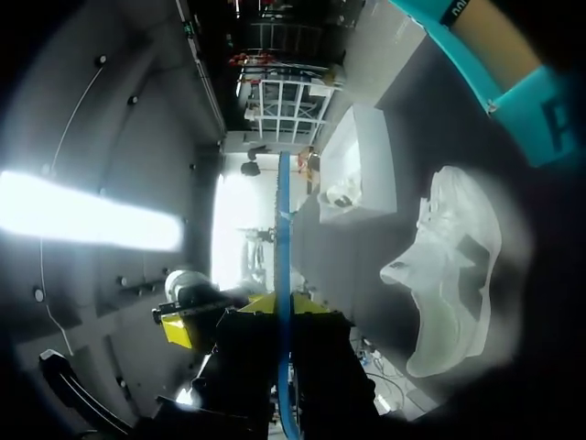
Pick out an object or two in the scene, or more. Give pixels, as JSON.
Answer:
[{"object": "insole", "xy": [285, 228]}]

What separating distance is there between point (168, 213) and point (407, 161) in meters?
4.00

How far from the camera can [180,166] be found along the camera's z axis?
11.947 ft

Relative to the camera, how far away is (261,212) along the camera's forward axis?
4.84 meters

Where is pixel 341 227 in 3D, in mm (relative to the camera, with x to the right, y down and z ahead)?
(229, 23, 795)

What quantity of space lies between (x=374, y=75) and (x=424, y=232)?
8.074 ft

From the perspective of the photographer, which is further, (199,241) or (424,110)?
(199,241)

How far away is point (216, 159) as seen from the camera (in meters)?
4.82

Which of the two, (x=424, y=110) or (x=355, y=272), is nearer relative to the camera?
(x=424, y=110)

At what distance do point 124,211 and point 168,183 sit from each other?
1.35 m

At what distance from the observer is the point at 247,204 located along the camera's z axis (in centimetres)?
482.9

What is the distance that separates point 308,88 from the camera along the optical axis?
3.15m

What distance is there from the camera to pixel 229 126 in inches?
195.97

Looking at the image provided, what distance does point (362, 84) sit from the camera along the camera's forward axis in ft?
6.63

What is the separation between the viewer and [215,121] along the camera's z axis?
14.000 feet

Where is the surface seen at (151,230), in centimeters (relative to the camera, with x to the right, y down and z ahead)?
(-233.5, 14.1, 275.4)

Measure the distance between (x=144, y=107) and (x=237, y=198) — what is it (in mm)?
3232

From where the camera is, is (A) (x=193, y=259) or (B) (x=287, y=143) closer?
(A) (x=193, y=259)
